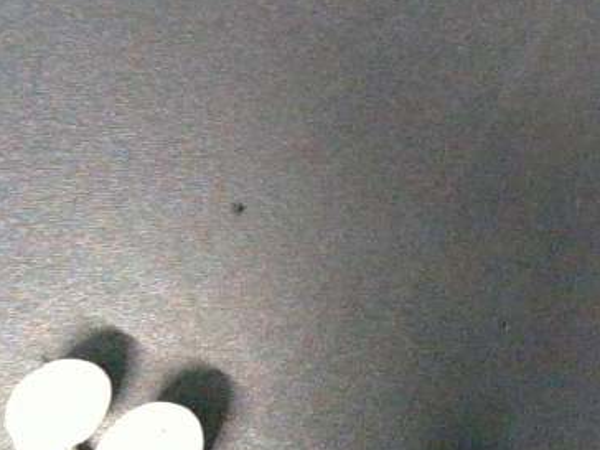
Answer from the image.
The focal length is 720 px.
Say the depth of the point at (429,144). Reply in plain English.

10.2 centimeters.

How far away from the viewer does the point at (450,233) sit? Reply in plain English.

Looks like 10.3 centimeters.

How much distance separates the camera from the point at (485,361)? Reply in plain English.

The point at (485,361) sits about 10.5 centimeters away.

The point at (590,421) is less than 5 centimeters from camera, true? (Y/N)

N

Where along the depth axis is the point at (493,269), counting from the camera? Reply in plain English.

10.3 centimeters, roughly.

